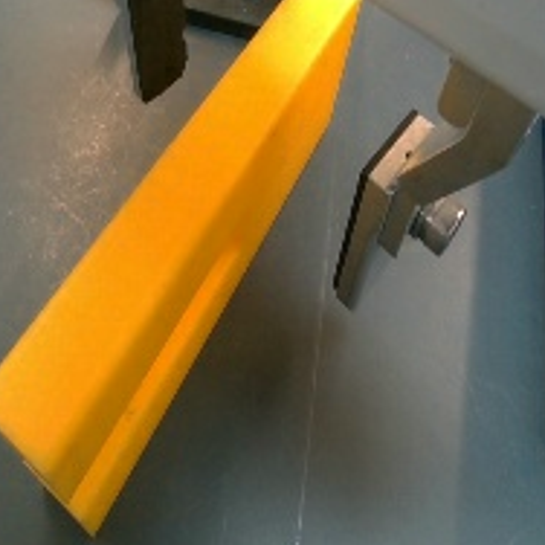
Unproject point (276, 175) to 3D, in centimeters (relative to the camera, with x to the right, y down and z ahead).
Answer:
(0.1, -2.4, 14.7)

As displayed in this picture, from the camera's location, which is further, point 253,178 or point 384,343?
point 384,343

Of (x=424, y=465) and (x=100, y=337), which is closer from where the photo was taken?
(x=100, y=337)

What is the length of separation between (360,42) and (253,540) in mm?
183

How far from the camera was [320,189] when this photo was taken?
186 millimetres

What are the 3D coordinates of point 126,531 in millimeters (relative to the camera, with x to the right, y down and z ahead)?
(-41, 54, 124)

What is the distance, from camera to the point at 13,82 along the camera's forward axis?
0.185m

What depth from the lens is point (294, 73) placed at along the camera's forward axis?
0.133m

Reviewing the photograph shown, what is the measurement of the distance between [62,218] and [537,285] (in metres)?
0.181

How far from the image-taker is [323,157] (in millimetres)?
193

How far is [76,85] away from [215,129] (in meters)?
0.106

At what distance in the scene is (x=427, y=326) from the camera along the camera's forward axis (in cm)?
16.7

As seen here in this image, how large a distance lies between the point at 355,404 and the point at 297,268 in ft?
0.137

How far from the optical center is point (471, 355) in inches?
6.49

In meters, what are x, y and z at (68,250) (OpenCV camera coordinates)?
(-0.074, -0.006, 0.156)

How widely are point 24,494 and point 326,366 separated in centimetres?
9.6

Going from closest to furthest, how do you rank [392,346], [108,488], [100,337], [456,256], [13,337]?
[100,337]
[108,488]
[13,337]
[392,346]
[456,256]

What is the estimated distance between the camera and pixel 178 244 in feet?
0.336

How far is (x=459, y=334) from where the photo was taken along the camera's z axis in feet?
0.551

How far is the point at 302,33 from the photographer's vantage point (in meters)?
0.141

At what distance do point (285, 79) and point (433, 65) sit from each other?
0.424 ft

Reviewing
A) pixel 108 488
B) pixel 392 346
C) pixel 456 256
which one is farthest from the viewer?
pixel 456 256
